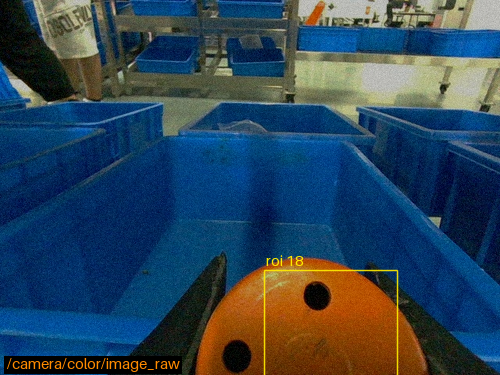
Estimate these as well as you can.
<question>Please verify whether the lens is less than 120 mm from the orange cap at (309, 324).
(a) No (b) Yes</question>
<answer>b</answer>
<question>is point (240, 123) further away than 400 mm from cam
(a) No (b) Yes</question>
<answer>b</answer>
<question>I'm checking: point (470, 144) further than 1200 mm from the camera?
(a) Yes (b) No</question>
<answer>b</answer>
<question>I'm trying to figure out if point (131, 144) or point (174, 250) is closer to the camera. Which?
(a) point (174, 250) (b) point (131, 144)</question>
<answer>a</answer>
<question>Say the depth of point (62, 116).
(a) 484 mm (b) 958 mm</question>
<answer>b</answer>
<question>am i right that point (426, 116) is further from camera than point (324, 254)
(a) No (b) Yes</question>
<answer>b</answer>
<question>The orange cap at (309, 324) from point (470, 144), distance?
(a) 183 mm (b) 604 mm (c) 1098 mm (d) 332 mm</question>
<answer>b</answer>
